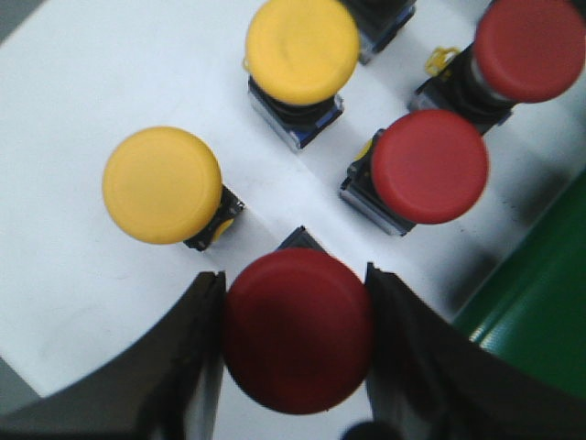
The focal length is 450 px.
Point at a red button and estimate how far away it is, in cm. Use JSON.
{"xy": [430, 159], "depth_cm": 14.7}
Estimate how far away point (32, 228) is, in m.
0.22
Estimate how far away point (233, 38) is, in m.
0.23
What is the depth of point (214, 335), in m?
0.11
